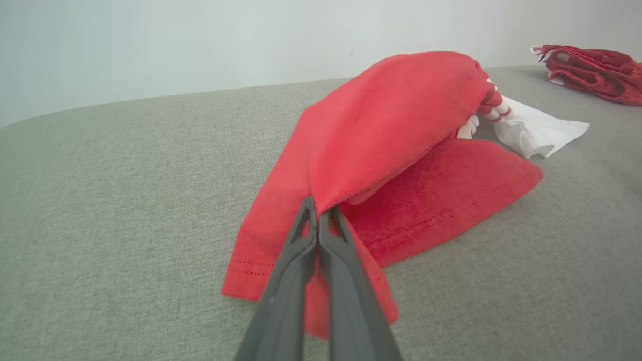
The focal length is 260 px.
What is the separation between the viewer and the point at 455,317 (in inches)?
5.38

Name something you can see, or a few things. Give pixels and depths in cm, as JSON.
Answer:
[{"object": "garment", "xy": [389, 131], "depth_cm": 13.2}]

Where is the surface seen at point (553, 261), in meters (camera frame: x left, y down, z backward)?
(-0.153, 0.053, -0.164)

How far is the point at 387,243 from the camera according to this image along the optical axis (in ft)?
0.53

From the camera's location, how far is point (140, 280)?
0.469 ft

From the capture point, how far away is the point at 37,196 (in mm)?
191

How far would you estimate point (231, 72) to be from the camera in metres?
0.52

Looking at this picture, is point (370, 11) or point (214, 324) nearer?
point (214, 324)

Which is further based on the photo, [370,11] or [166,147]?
[370,11]

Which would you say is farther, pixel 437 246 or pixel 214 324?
pixel 437 246

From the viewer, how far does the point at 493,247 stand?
17.0 cm

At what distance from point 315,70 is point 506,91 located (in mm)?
357

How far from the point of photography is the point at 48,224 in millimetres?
169

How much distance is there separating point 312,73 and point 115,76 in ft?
1.24

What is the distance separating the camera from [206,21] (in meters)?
0.46

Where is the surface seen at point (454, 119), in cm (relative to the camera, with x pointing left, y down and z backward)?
(-8.0, -3.6, -15.7)

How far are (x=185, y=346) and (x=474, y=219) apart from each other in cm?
19.9

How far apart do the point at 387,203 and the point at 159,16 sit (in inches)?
20.02
